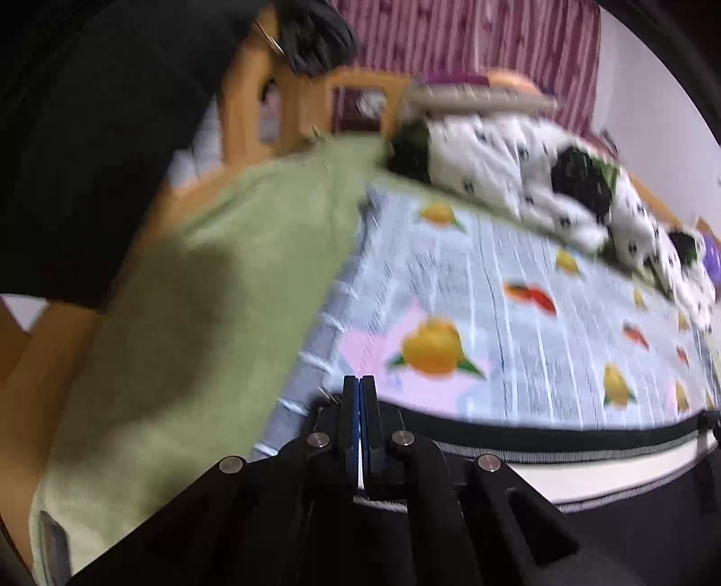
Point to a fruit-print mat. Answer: (x=518, y=316)
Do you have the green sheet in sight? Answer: yes
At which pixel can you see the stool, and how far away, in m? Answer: stool not visible
